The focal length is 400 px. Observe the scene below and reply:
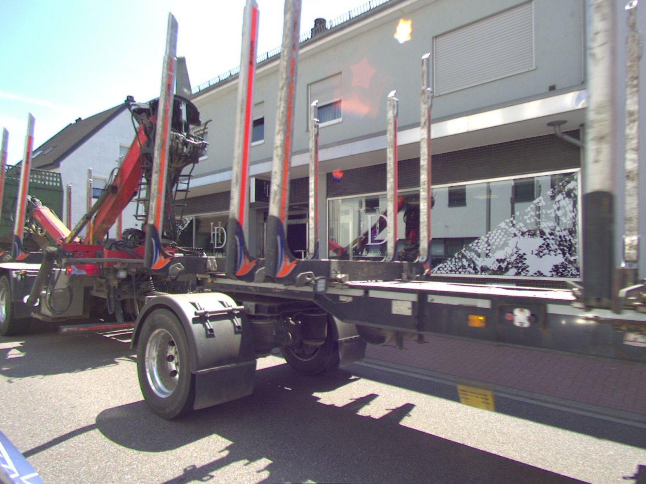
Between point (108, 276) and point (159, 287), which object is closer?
point (108, 276)

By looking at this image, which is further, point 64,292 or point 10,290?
point 10,290

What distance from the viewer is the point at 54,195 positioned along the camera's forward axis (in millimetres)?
11442

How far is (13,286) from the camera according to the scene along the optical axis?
722cm

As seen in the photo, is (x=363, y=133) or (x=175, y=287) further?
(x=175, y=287)

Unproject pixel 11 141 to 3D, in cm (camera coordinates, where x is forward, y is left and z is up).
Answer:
(728, 572, 179)

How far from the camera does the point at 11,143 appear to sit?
23.8ft

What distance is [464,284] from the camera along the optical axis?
114 inches

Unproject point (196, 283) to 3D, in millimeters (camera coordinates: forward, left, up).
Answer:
(6608, 2095, -667)

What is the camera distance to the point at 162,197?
247 inches

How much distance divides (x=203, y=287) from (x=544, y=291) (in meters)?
5.38

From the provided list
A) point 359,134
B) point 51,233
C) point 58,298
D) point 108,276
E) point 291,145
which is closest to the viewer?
point 359,134

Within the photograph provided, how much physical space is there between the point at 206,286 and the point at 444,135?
4472 mm

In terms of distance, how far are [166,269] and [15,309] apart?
330 centimetres

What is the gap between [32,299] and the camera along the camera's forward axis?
6.16 meters

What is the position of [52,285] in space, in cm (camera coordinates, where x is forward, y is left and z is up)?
(556, 378, -59)

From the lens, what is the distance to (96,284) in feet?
19.1

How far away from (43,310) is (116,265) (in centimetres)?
222

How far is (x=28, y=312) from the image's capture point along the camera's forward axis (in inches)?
237

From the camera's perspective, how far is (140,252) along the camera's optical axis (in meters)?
5.52

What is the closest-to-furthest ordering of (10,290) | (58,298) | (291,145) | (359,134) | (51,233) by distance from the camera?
(359,134) < (291,145) < (58,298) < (10,290) < (51,233)

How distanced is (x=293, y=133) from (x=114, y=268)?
3.74 m

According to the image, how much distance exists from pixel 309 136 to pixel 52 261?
5809 mm
